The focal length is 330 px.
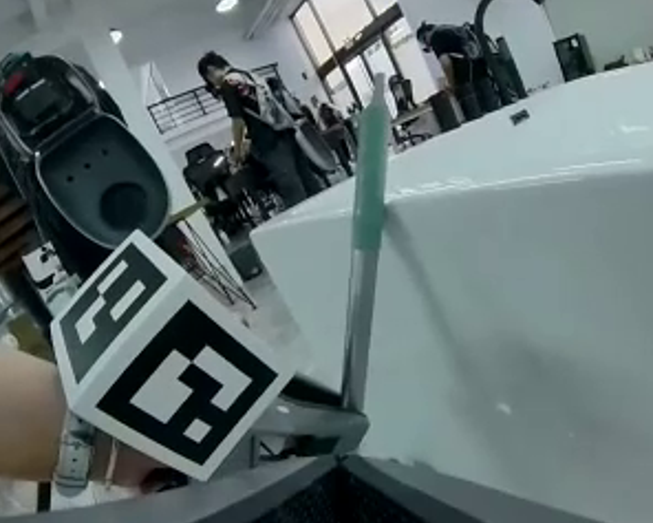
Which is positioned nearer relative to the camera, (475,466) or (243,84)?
(475,466)

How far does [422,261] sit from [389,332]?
0.344 feet

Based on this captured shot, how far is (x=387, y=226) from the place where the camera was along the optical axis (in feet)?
0.784

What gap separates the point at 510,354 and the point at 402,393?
182mm

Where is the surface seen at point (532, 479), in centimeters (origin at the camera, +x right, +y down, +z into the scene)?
(18.8, 19.6, 23.1)

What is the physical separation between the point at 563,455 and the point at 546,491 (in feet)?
0.242

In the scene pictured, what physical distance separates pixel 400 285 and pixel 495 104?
3255mm

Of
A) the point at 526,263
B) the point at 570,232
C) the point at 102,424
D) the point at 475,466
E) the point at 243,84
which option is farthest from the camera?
the point at 243,84

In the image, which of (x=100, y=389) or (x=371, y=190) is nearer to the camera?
(x=100, y=389)

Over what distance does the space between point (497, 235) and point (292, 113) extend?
2.529 metres

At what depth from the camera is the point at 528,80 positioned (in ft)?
14.313

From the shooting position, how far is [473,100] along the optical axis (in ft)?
9.242

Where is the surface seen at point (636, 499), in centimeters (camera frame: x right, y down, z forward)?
(22.2, 16.5, 14.3)

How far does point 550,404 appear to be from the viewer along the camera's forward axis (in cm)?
18.3

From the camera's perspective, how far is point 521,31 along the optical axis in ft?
13.477

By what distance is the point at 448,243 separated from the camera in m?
0.199

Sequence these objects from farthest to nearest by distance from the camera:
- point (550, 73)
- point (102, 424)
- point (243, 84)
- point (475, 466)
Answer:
point (550, 73) > point (243, 84) > point (475, 466) > point (102, 424)

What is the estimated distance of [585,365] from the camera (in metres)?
0.150

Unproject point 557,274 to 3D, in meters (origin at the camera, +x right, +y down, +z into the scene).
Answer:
(0.116, 0.004, 0.146)

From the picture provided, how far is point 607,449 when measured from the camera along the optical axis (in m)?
0.154

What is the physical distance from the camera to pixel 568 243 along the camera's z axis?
13.5 cm

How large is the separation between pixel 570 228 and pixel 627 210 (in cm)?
2.8

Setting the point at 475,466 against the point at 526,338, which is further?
the point at 475,466
